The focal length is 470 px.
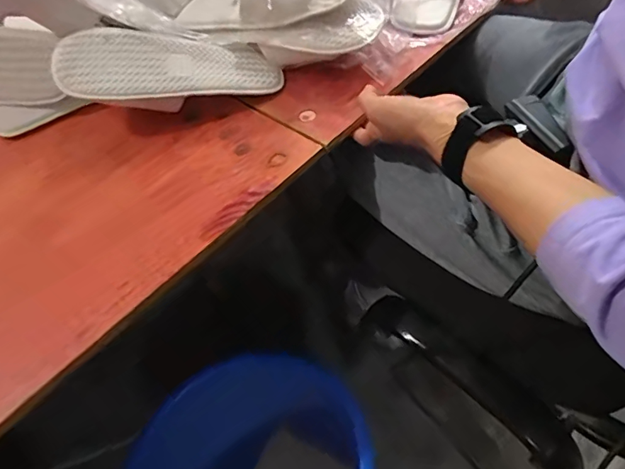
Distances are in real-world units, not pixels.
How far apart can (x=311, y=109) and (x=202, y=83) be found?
0.12m

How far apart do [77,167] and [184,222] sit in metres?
0.15

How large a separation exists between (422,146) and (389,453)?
1.917ft

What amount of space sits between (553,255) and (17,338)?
41.4cm

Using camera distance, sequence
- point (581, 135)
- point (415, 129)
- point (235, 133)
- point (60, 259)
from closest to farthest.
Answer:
1. point (581, 135)
2. point (415, 129)
3. point (60, 259)
4. point (235, 133)

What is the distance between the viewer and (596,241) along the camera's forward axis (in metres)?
0.25

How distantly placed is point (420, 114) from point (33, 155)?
42.3cm

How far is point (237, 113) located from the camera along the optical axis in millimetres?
536

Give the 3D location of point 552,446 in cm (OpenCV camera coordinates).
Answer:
(22.1, 19.5, 41.1)

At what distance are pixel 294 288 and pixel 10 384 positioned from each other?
55.5 centimetres

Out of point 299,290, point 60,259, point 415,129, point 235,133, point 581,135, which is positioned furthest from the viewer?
point 299,290

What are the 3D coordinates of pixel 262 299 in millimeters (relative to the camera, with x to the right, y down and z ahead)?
(-88, 121, 894)

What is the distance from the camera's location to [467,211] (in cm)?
41.2

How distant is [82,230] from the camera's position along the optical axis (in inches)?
18.56

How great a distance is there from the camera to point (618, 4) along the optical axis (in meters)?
0.30

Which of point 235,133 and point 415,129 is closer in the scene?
point 415,129

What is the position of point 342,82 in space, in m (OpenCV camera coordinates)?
(0.036, -0.176, 0.536)

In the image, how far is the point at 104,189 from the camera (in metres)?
0.50

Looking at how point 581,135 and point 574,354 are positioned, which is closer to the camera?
point 581,135

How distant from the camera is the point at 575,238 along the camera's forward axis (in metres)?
0.26

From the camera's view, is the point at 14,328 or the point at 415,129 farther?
the point at 14,328

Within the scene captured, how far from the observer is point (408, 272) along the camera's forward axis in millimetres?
547

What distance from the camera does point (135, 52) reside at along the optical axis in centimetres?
53.1
